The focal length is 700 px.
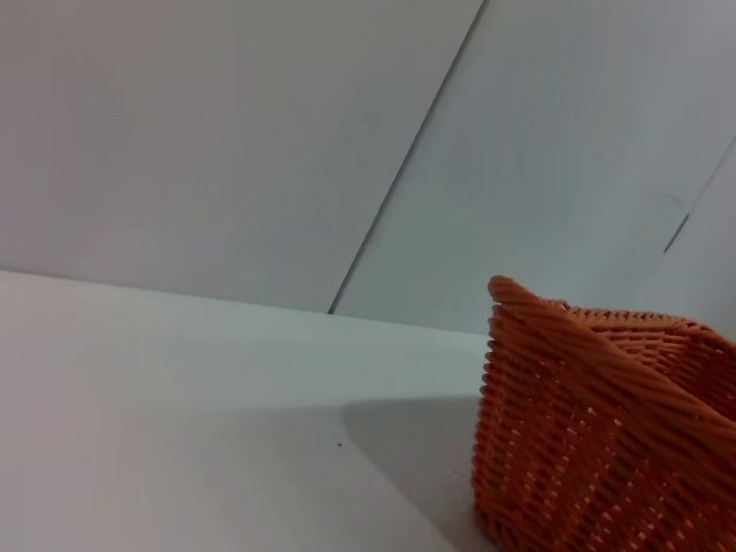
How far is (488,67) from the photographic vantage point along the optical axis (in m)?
0.405

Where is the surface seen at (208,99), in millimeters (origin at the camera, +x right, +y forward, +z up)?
(-70, 326, 83)

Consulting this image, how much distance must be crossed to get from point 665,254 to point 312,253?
0.374 metres

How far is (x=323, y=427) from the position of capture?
0.311 metres

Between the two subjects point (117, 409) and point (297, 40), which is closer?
point (117, 409)

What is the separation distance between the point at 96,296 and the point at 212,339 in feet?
0.188

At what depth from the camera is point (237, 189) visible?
0.360 m

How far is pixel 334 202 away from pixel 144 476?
208 mm

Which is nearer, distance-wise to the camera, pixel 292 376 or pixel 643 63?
pixel 292 376

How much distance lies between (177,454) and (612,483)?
147 mm

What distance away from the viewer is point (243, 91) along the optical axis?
1.093 ft

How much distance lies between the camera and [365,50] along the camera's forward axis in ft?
1.168

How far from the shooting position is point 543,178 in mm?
485

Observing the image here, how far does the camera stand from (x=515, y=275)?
0.530 metres

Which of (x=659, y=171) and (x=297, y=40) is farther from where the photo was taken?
(x=659, y=171)

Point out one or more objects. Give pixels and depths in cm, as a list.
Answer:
- orange basket (598, 427): 23.5 cm

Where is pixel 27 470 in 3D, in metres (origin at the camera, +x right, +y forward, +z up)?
(-0.098, 0.208, -0.057)

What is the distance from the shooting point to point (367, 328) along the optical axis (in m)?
0.457
